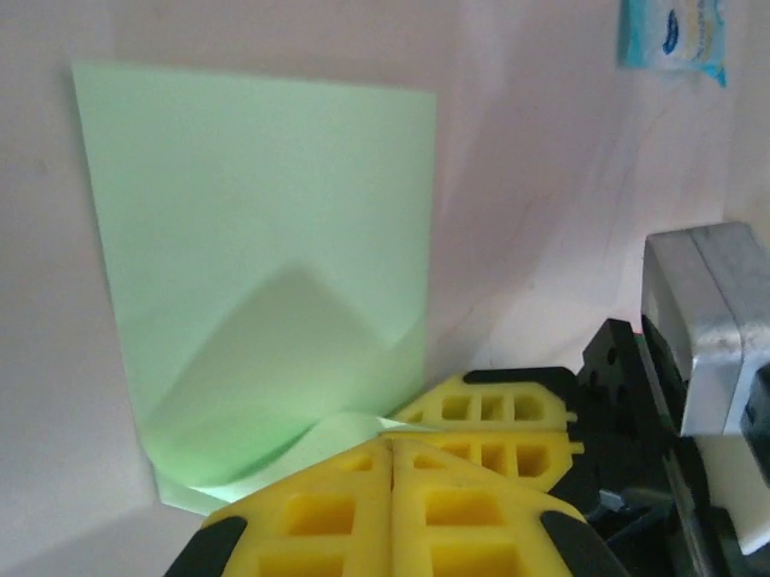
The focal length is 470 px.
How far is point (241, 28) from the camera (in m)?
0.12
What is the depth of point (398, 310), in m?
0.17
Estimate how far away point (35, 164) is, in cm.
9.2
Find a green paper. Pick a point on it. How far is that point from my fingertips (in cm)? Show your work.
Where the fingertips would meet: at (393, 463), depth ≈ 9.4 cm
Green paper: at (262, 203), depth ≈ 12.8 cm
Forward = object depth - fingertip depth = 12.8 - 9.4 = 3.4 cm
Right of the fingertips ≈ -3.5 cm
Down from the fingertips ≈ -5.8 cm
Straight-line distance = √(forward² + right² + down²) = √(3.4² + (-3.5)² + (-5.8)²) = 7.6 cm
